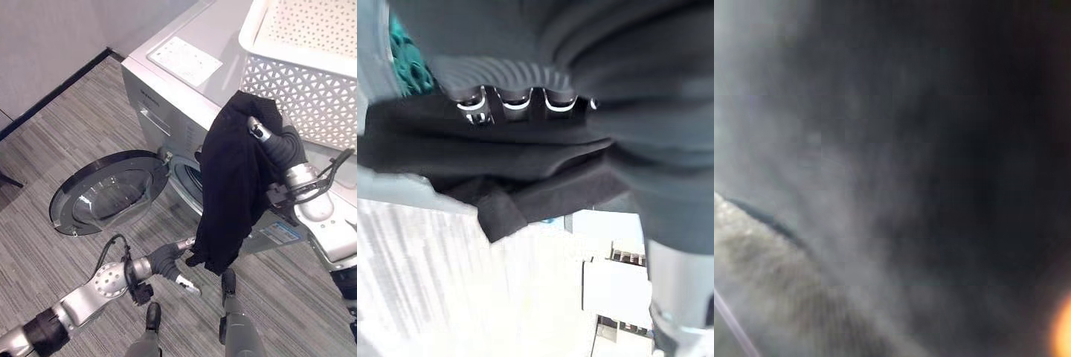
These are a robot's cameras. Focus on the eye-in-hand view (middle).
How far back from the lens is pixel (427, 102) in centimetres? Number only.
12.8
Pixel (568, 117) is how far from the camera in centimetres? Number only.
11.5
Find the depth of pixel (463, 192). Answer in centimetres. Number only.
14.0
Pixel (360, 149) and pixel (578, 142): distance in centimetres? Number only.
12.5
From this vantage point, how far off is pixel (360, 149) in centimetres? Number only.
14.0
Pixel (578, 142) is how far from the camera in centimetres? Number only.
12.4
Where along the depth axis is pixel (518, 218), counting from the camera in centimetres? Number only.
15.7
